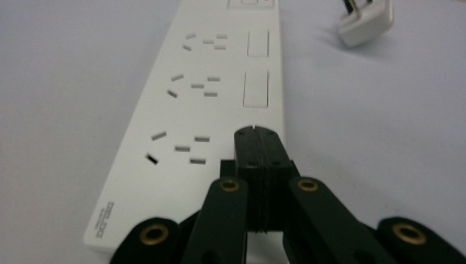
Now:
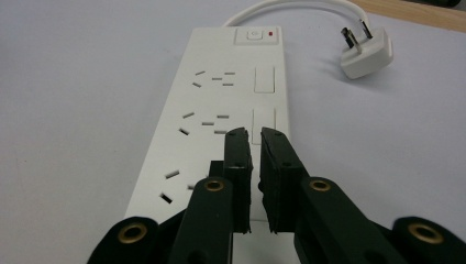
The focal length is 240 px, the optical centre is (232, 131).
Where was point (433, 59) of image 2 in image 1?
[434, 29]
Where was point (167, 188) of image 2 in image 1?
[153, 149]
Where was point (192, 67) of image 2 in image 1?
[183, 31]
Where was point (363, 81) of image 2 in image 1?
[361, 50]
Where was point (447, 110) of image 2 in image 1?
[446, 79]
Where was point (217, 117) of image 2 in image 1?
[207, 79]
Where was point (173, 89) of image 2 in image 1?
[161, 52]
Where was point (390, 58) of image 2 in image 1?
[390, 24]
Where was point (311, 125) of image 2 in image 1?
[306, 93]
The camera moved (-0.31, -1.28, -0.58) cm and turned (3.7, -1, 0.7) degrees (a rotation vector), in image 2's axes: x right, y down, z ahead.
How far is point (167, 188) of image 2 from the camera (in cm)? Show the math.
Match in image 1: (153, 149)
Lens distortion: small
Corrected for the turn = (153, 149) rotated by (-3.7, 1, -0.7) degrees = (157, 165)
Shift in y = 165 - 188 = -23 px
Pixels from centre = 165 - 131 = 34 px
Depth = (focal length · move down - pixels from centre · move ahead) / shift = (240 · (-1.28) - 34 · (-0.58)) / (-23) = (-307.2 - (-19.72)) / (-23) = -287.48 / (-23) = 12.5 cm
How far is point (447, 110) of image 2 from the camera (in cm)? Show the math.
Match in image 1: (446, 79)
Lens distortion: small
Corrected for the turn = (446, 79) rotated by (-3.7, 1, -0.7) degrees = (450, 92)
Shift in y = 92 - 110 = -18 px
Pixels from centre = 92 - 131 = -39 px
Depth = (focal length · move down - pixels from centre · move ahead) / shift = (240 · (-1.28) - (-39) · (-0.58)) / (-18) = (-307.2 - 22.62) / (-18) = -329.82 / (-18) = 18.3 cm
